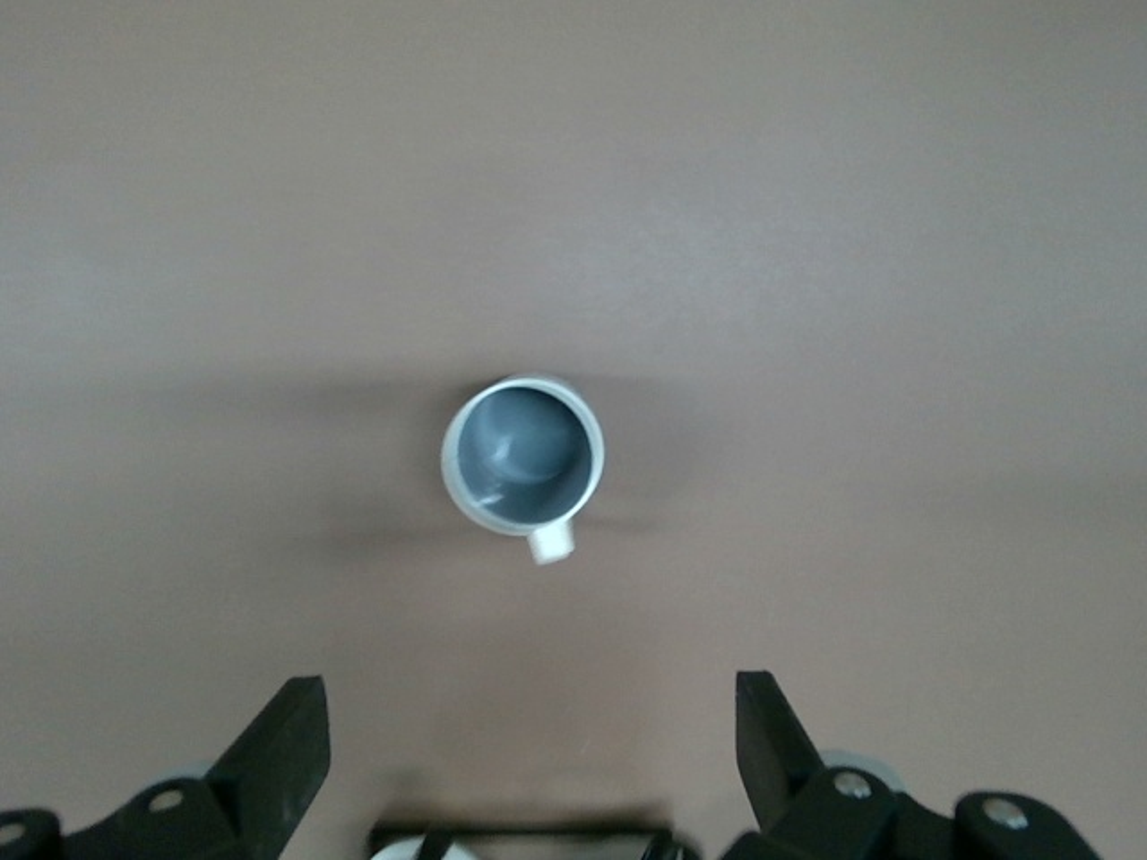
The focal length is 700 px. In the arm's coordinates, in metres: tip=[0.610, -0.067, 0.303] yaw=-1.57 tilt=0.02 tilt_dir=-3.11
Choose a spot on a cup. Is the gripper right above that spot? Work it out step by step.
Cup: at (524, 454)
Spot straight below the gripper: (556, 461)
Error right in the image ~ -0.021 m
Error up in the image ~ 0.005 m
Image right, in the arm's axes = (cos(yaw), sin(yaw)) = (cos(-1.57), sin(-1.57)) = (0.001, -1.000)
Image up, in the arm's axes = (-sin(yaw), cos(yaw)) = (1.000, 0.001)
Move = error right * image right + error up * image up = -0.021 * (0.001, -1.000) + 0.005 * (1.000, 0.001) = (0.005, 0.021) m
Target = tip + move = (0.610, -0.067) + (0.005, 0.021) = (0.615, -0.046) m
Length of the move = sqrt(0.005**2 + 0.021**2) = 0.022 m
Lined up (within 0.02 m)? 0.022 >= 0.02, so no
